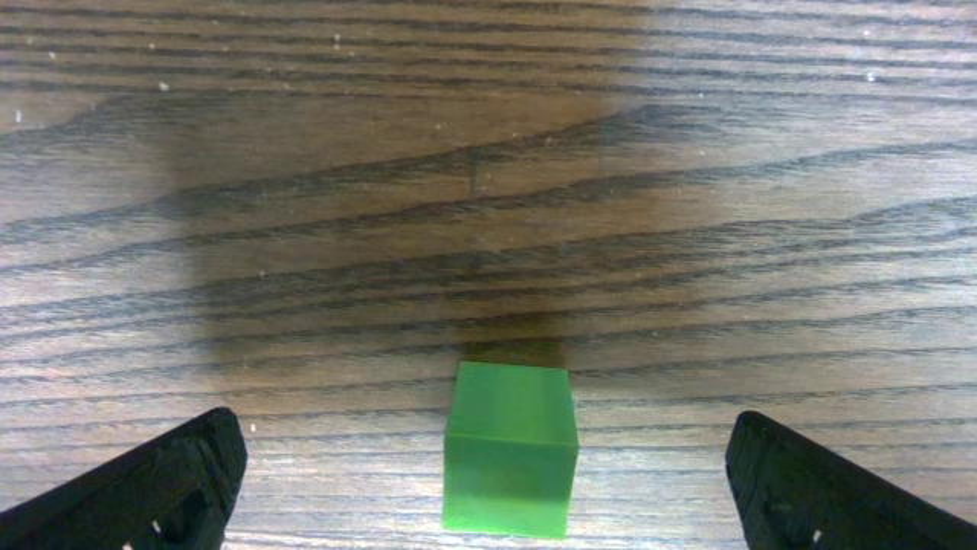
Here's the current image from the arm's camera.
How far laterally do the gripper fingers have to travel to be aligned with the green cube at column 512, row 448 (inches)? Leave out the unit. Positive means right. +0.2
